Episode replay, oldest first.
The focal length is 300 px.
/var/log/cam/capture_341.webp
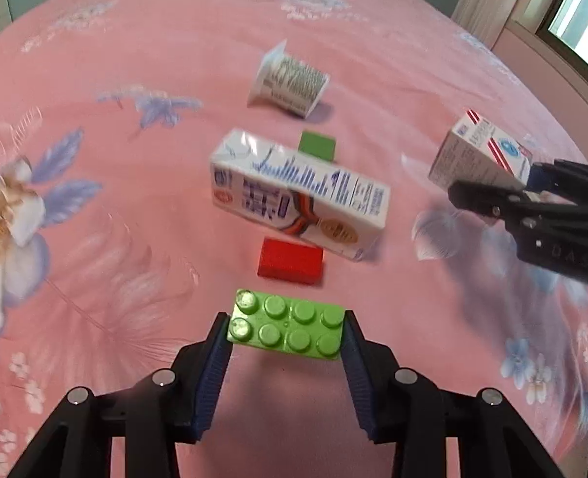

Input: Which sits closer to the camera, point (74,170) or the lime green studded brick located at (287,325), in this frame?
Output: The lime green studded brick located at (287,325).
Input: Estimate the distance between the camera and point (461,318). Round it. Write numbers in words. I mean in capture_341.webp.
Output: Twenty centimetres.
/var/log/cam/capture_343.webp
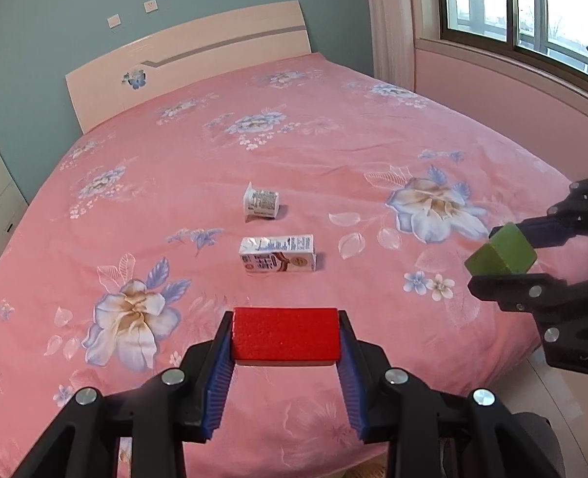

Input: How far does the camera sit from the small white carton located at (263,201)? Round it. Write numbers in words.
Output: Fifty-seven centimetres.
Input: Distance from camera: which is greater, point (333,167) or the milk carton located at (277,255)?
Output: Point (333,167).
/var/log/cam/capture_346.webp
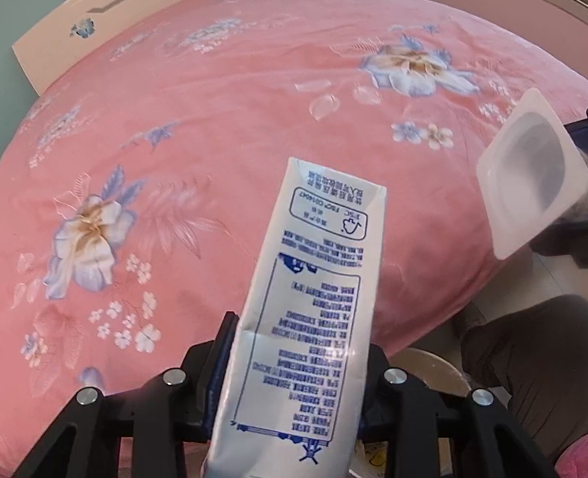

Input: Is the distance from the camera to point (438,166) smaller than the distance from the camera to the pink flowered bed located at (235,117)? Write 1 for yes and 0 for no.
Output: 1
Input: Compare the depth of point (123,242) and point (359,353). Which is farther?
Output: Point (123,242).
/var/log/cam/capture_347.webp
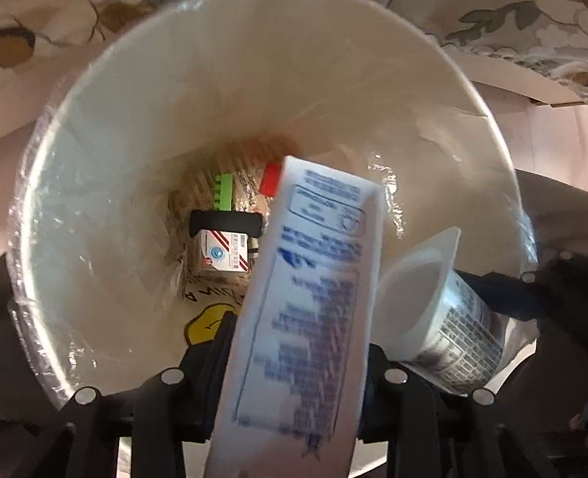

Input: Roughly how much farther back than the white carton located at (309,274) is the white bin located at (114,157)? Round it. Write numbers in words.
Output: Three centimetres.
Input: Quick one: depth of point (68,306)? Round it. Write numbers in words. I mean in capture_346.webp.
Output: Thirty-one centimetres.
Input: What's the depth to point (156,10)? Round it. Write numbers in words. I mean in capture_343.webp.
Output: One hundred forty-five centimetres.
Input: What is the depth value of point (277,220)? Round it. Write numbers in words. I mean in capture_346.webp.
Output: Nine centimetres.
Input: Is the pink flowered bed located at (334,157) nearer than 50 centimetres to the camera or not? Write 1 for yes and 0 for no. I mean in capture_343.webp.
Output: 0
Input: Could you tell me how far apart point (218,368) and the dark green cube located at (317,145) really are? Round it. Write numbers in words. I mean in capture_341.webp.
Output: Nineteen centimetres.
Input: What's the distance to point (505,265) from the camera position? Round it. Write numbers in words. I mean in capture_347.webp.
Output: Fourteen centimetres.
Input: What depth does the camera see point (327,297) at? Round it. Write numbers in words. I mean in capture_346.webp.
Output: Eight centimetres.
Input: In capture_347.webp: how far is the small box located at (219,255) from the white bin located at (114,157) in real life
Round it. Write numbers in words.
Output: Twenty-one centimetres.
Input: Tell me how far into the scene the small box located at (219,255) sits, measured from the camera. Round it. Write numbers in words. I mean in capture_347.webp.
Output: Thirty-two centimetres.
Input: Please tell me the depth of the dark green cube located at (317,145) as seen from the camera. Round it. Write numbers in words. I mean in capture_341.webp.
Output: Twenty-four centimetres.
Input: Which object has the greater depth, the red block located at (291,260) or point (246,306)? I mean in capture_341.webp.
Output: The red block located at (291,260).
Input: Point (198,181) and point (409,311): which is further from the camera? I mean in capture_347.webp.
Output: Point (198,181).
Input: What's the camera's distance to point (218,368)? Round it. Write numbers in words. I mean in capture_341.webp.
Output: Nine centimetres.
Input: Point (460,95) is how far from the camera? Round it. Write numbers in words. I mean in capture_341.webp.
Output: Forty centimetres.
